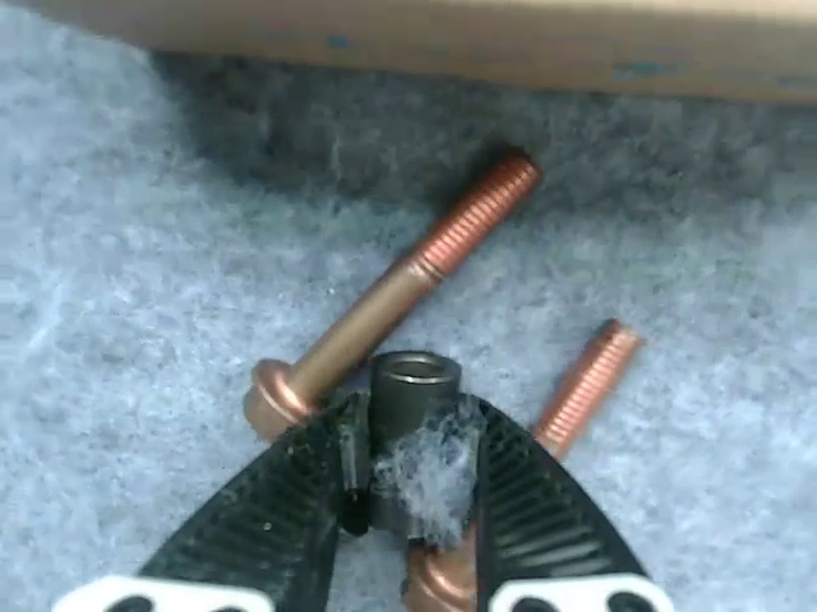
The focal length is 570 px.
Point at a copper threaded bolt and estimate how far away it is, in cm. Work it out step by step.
Pixel: (285, 394)
Edge pixels: (250, 423), (520, 153)
Size in pixels = sqrt((520 - 250)^2 + (423 - 153)^2) = 382 px
Real size: about 7.4 cm
Distance = focal length * real size / size in pixels = 570 * 7.4 / 382 = 11.0 cm
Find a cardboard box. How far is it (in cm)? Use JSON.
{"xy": [738, 50], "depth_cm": 6.7}
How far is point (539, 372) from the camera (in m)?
0.120
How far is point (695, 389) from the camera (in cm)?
11.7
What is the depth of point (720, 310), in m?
0.113
